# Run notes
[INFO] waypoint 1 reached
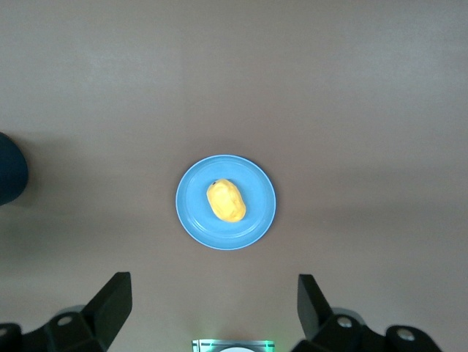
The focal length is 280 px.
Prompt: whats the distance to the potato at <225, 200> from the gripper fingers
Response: 14.3 inches

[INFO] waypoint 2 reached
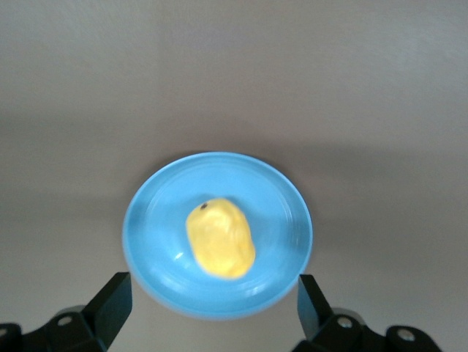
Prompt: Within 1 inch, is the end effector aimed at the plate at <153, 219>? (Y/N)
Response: N

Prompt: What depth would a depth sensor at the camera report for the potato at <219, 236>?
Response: 10.3 inches

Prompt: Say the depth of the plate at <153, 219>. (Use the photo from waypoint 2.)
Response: 11.8 inches

